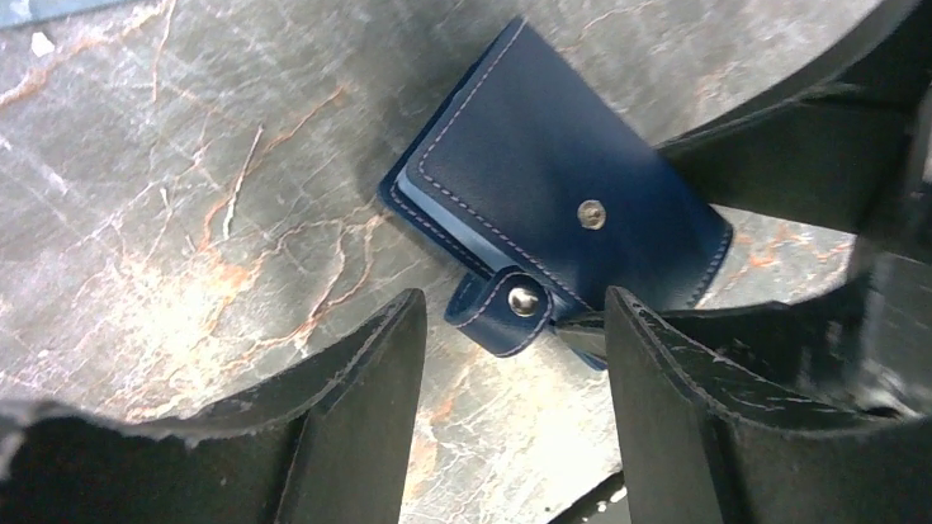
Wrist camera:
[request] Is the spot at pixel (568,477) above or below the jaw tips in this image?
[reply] below
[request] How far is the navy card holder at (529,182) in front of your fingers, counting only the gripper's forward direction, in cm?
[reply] 3.2 cm
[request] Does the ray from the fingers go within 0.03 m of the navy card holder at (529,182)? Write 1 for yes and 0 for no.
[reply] 1
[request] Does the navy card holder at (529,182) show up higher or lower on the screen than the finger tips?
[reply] higher
